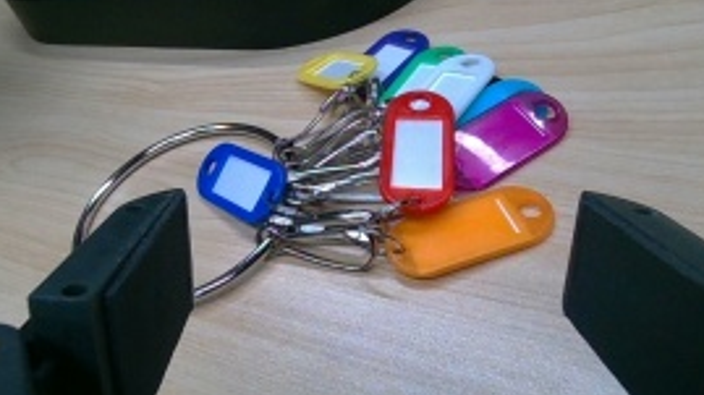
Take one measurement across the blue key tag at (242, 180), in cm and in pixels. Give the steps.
Physical size ≈ 2.1 cm
Edges: (228, 209), (256, 153)
Apparent size = √((256 - 228)² + (209 - 153)²) = 63 px
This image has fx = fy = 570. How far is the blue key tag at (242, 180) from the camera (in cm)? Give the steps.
Distance from the camera = focal length × physical size / apparent size = 570 × 2.1 / 63 = 19.0 cm
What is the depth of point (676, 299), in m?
0.074
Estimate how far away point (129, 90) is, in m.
0.273
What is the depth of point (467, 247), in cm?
15.2
